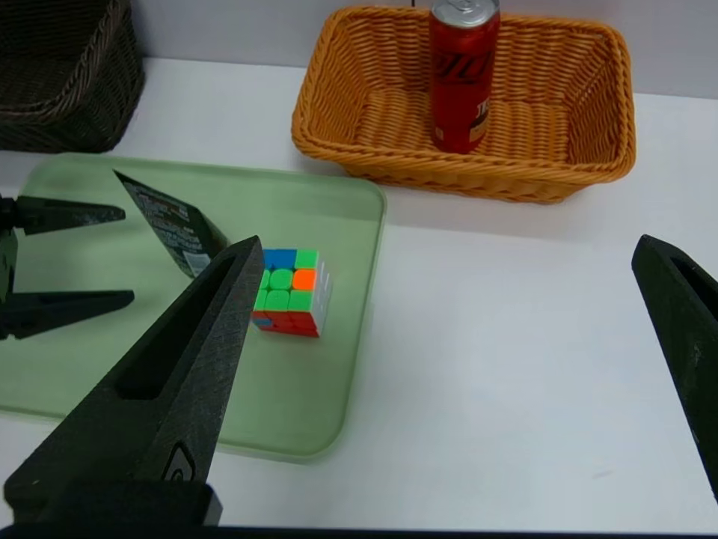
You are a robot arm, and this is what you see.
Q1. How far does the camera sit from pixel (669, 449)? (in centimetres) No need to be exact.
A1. Approx. 35cm

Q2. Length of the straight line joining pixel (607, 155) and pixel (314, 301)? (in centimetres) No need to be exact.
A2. Approx. 28cm

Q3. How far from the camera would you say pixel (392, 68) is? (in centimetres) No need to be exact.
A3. Approx. 54cm

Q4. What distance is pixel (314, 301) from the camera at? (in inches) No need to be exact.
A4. Approx. 16in

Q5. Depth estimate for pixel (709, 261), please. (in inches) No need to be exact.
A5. Approx. 17in

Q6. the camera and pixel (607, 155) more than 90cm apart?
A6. Nope

